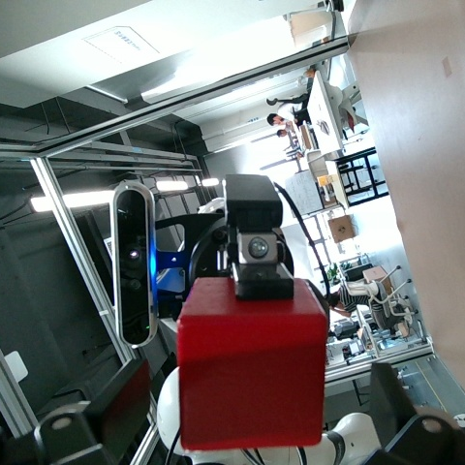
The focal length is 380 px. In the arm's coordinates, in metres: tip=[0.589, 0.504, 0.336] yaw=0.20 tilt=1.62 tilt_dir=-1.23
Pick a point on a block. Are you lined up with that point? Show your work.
Block: at (253, 364)
Going straight down, the gripper lands: right of the image
Gap right in the image ≈ -0.023 m
Gap up in the image ≈ 0.031 m
Image right, in the arm's axes = (cos(yaw), sin(yaw)) = (cos(0.20), sin(0.20)) = (0.980, 0.199)
Image up, in the arm's axes = (-sin(yaw), cos(yaw)) = (-0.199, 0.980)
Move = gap right × image right + gap up × image up = -0.023 × (0.980, 0.199) + 0.031 × (-0.199, 0.980) = (-0.029, 0.026) m
New position = tip + move = (0.589, 0.504) + (-0.029, 0.026) = (0.560, 0.530) m
Length of the move = √((-0.029)² + 0.026²) = 0.039 m
Lined up (within 0.02 m)? 0.039 ≥ 0.02, so no
